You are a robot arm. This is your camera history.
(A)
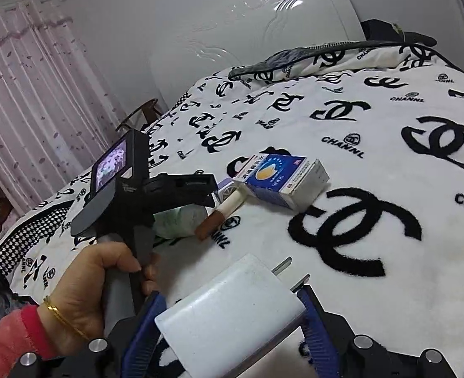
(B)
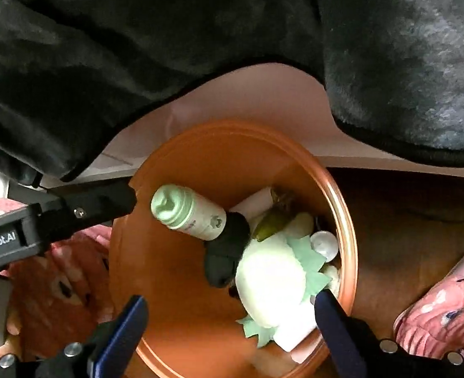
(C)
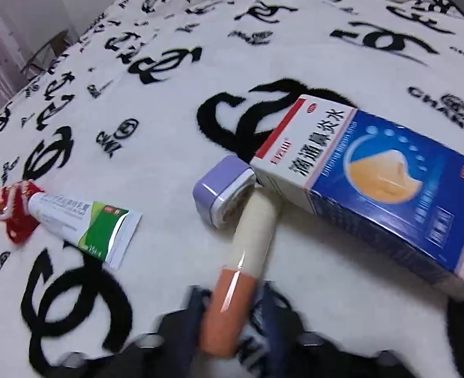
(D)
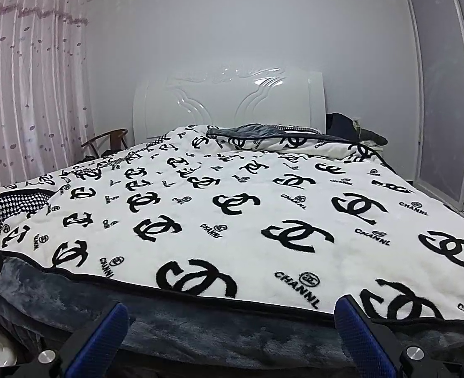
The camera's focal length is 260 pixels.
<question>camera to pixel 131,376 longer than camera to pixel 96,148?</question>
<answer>No</answer>
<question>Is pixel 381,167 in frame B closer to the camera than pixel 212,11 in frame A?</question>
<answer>Yes</answer>
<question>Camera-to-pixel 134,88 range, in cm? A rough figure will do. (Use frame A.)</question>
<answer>237</answer>
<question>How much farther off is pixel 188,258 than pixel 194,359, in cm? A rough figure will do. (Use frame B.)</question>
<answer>12</answer>
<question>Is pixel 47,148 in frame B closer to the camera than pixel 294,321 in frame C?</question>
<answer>No</answer>
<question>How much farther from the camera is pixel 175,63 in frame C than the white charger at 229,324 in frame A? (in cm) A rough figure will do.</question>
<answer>18</answer>
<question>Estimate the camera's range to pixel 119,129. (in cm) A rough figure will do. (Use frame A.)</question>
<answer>248</answer>
